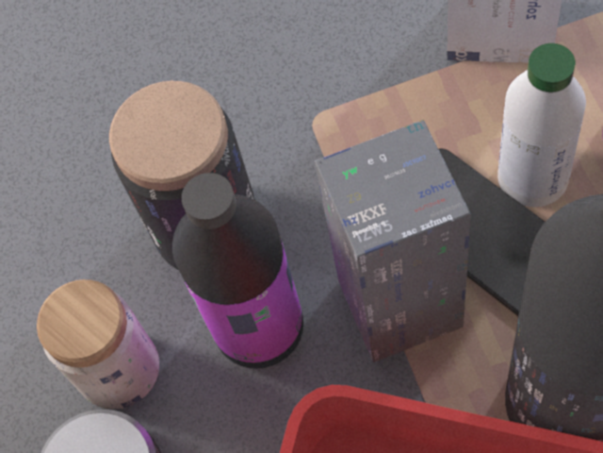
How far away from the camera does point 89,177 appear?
91.7 centimetres

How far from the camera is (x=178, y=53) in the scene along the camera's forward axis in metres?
0.96

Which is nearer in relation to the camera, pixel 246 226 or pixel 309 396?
pixel 246 226

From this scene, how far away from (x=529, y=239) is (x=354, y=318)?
0.14m

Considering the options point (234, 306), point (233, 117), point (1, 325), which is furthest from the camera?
point (233, 117)

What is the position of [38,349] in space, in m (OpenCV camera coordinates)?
(-0.199, 0.093, 0.857)

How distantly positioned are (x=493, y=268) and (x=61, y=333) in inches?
12.39

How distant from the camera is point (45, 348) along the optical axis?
74.3 centimetres

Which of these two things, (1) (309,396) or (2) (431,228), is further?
(1) (309,396)

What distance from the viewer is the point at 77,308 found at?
29.58 inches

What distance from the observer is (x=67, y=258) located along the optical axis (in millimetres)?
888

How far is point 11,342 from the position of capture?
862mm

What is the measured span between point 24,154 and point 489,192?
37.9 cm

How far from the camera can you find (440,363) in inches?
32.20

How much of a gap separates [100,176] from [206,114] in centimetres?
19.7

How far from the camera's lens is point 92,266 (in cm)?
88.2

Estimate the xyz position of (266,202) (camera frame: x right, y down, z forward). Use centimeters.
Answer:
(-2.8, -1.9, 89.0)
